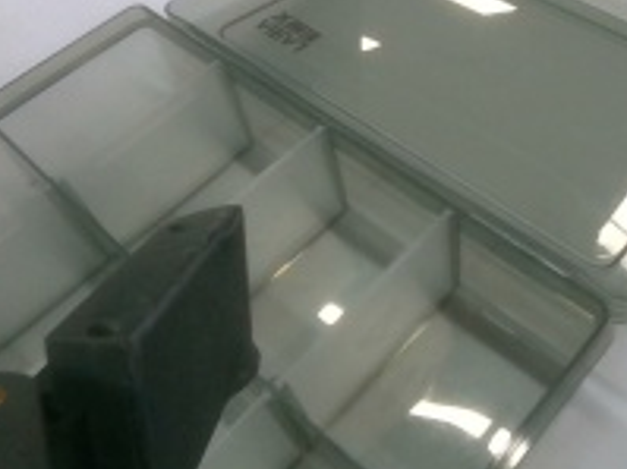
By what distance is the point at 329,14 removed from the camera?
290 millimetres

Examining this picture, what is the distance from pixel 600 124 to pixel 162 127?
0.491 ft

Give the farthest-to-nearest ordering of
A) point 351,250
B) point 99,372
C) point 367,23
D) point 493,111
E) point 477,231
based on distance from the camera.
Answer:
point 367,23, point 493,111, point 351,250, point 477,231, point 99,372

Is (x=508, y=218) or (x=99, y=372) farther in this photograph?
(x=508, y=218)

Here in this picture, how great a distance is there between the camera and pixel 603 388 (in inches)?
7.23

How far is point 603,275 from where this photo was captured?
7.91 inches

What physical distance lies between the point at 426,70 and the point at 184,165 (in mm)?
99

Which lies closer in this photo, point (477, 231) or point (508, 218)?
point (477, 231)

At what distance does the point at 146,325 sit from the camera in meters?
0.07

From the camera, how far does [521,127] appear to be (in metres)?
0.24

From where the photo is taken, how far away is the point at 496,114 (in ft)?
0.80

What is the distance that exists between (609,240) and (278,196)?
0.342 ft

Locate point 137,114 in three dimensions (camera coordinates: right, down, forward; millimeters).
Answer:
(-65, -46, 270)

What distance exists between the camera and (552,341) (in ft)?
0.63

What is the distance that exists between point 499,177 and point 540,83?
1.91 inches

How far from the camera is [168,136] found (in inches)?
8.88

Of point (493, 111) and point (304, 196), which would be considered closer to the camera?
point (304, 196)

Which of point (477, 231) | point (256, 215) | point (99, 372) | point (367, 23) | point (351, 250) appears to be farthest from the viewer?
point (367, 23)

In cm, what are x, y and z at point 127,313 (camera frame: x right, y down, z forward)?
(-1.8, 0.8, 7.2)

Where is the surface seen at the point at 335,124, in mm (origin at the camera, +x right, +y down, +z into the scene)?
(7, -32, 201)

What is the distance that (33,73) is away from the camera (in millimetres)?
238

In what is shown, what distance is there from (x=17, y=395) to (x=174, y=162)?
0.17 meters

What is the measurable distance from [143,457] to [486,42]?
23.5 cm
